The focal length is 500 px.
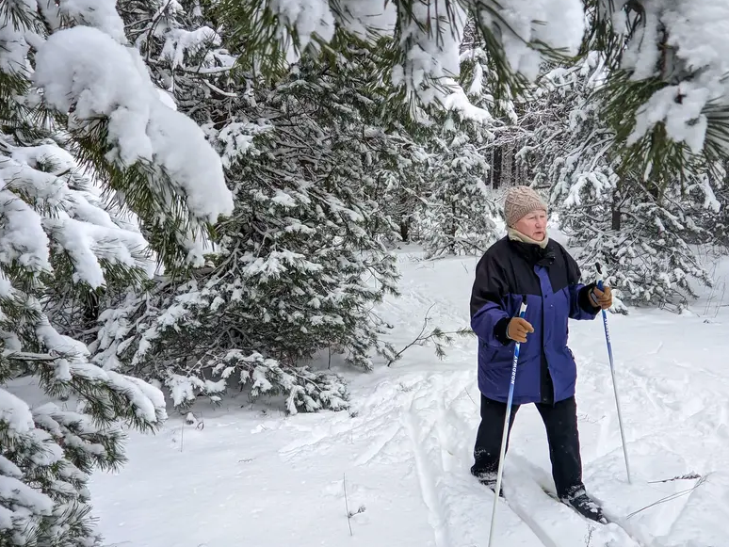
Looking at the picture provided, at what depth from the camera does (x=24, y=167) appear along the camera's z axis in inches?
71.7

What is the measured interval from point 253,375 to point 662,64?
16.5 ft

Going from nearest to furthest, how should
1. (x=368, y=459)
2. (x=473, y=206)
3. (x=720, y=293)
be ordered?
(x=368, y=459)
(x=720, y=293)
(x=473, y=206)

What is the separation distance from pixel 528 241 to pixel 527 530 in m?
1.99

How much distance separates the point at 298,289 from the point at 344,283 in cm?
77

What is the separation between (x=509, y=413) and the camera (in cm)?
354

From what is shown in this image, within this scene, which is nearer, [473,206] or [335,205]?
[335,205]

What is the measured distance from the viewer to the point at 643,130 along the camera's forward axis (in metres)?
0.98

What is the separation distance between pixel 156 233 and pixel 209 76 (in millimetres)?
4600

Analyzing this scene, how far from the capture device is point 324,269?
5.80 m

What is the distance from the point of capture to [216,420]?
5544mm

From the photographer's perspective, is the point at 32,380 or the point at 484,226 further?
the point at 484,226

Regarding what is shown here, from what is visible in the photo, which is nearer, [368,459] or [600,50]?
[600,50]

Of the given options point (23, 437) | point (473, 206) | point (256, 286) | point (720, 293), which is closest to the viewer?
point (23, 437)

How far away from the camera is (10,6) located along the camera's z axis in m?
1.36

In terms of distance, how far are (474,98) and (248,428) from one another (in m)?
4.56

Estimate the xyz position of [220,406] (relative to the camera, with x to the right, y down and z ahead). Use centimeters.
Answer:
(-169, 156, 594)

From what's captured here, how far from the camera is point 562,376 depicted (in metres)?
3.61

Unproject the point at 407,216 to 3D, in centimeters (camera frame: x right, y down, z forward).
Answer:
(85, -114, 1005)

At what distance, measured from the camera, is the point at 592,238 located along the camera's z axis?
10049mm

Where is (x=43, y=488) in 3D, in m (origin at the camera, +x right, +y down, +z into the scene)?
(-1.44, 0.96, 2.27)

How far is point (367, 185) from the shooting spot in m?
6.31

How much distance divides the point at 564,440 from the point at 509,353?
72 centimetres
